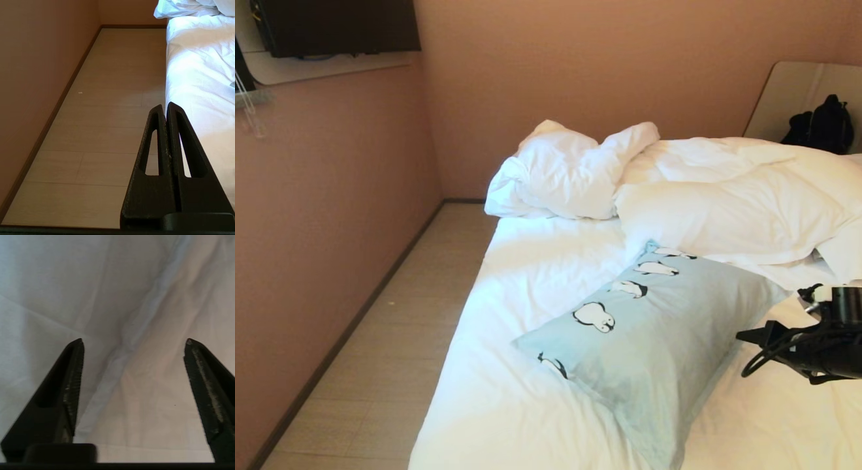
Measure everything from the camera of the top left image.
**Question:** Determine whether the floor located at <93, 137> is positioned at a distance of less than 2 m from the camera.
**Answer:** yes

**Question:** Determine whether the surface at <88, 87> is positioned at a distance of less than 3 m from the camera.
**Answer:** yes

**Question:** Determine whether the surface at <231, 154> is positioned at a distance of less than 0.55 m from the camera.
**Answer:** yes

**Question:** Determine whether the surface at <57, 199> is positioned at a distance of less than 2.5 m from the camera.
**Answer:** yes

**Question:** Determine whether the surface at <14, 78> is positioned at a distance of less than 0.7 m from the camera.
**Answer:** no

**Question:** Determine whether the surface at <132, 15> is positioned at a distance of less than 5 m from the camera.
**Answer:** yes

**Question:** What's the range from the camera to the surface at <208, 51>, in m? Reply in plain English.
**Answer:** The distance between the lens and the surface at <208, 51> is 0.8 m.

